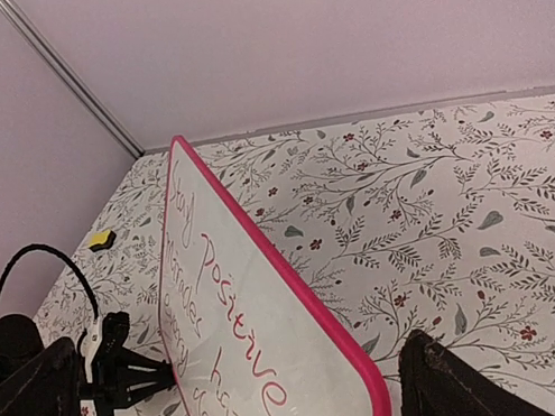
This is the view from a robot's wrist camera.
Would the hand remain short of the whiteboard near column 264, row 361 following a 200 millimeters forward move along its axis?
Nope
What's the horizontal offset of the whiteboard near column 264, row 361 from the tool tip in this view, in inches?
Probably 0.6 inches right.
